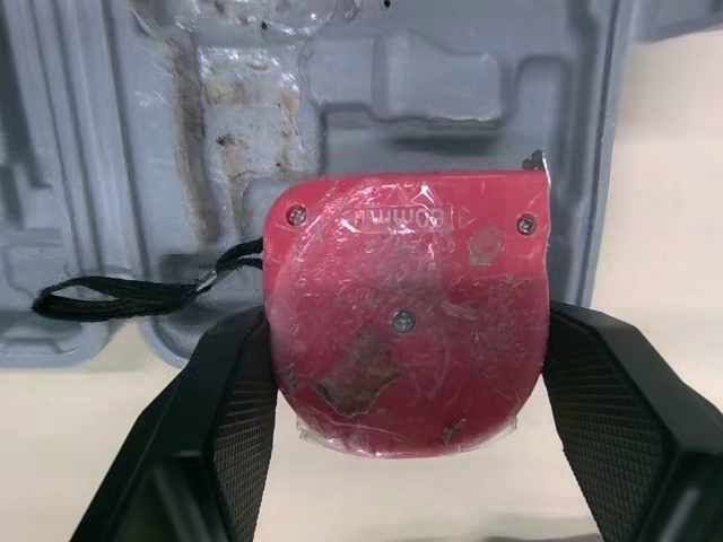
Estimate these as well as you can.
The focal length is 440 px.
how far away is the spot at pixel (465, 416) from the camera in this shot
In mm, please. 88 mm.
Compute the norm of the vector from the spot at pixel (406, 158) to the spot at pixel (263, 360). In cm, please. 7 cm.
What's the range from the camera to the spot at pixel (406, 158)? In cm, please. 13 cm.
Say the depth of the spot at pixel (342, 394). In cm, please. 9 cm.
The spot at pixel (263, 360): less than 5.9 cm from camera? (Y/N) N.
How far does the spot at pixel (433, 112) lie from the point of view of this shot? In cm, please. 12 cm.
